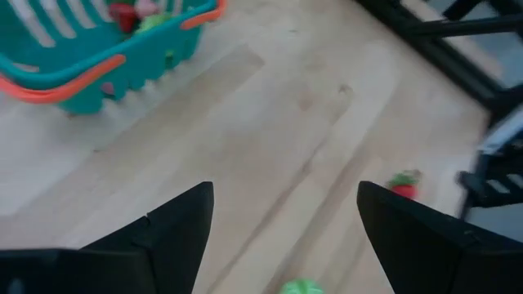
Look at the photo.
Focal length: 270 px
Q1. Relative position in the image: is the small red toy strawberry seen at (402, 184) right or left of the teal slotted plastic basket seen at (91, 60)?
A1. right

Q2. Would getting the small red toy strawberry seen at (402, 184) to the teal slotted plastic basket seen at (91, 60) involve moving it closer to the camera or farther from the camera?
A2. closer

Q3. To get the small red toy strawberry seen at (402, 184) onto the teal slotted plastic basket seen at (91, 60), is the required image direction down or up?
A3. up

